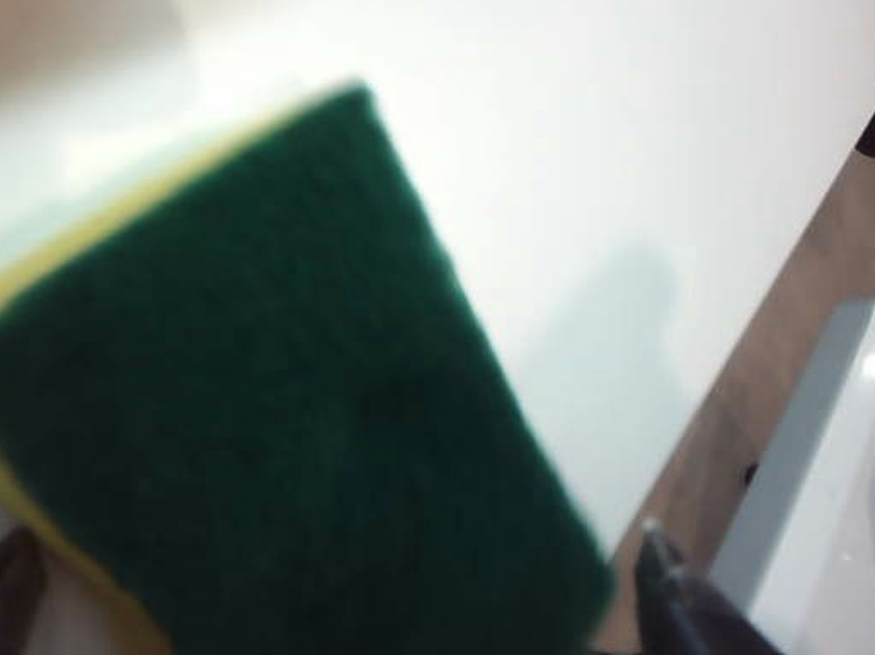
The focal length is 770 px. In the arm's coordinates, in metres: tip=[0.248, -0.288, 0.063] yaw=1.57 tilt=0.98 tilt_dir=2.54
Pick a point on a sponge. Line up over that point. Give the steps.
Sponge: at (263, 400)
Where the gripper would land: (224, 534)
Offset right in the picture ≈ 0.005 m
Offset up in the picture ≈ 0.020 m
Picture right, in the arm's axes = (cos(yaw), sin(yaw)) = (cos(1.57), sin(1.57)) = (0.001, 1.000)
Picture up, in the arm's axes = (-sin(yaw), cos(yaw)) = (-1.000, 0.001)
Move = offset right × picture right + offset up × picture up = 0.005 × (0.001, 1.000) + 0.020 × (-1.000, 0.001) = (-0.020, 0.005) m
New position = tip + move = (0.248, -0.288) + (-0.020, 0.005) = (0.228, -0.283) m
Length of the move = √((-0.020)² + 0.005²) = 0.021 m
Lined up before moving (within 0.02 m)? 0.021 ≥ 0.02, so no
